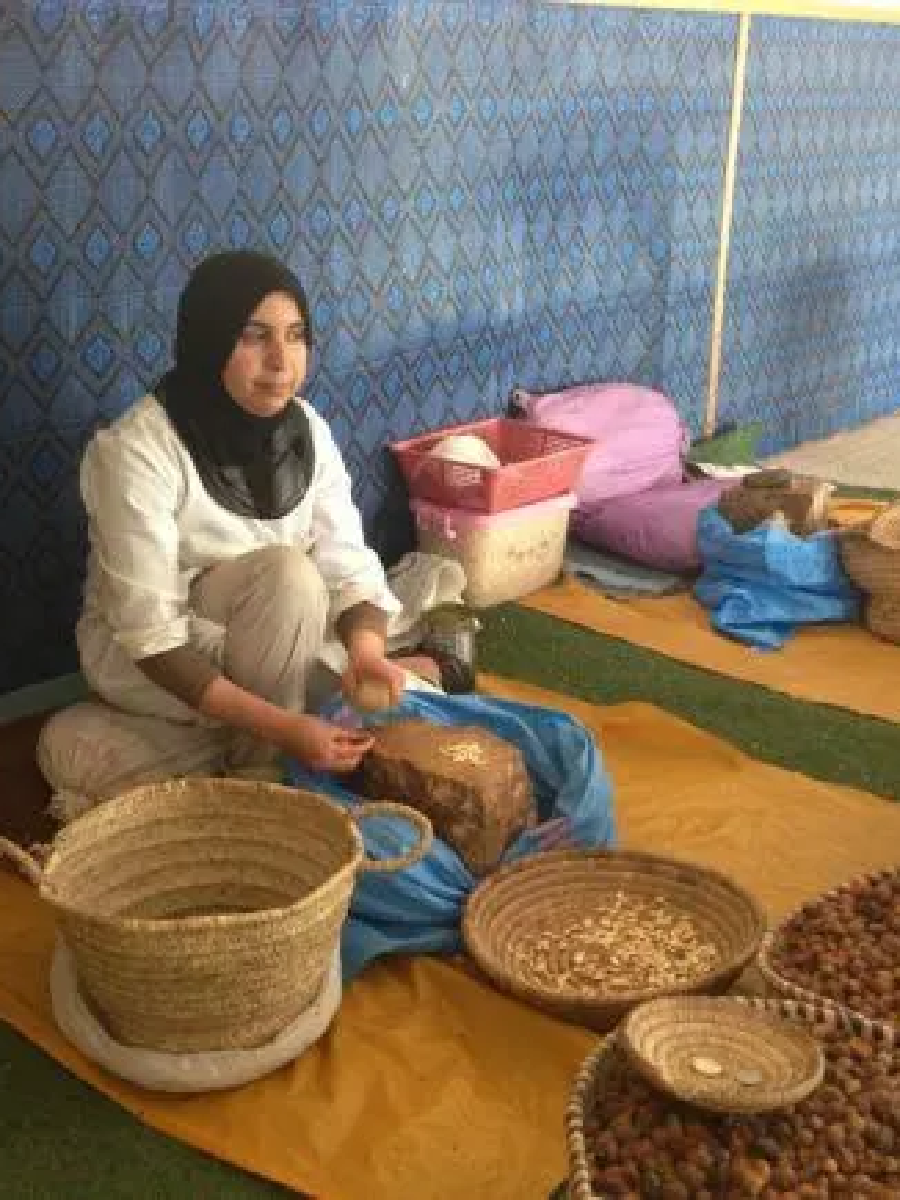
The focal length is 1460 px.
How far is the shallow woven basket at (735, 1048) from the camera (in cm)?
143.1
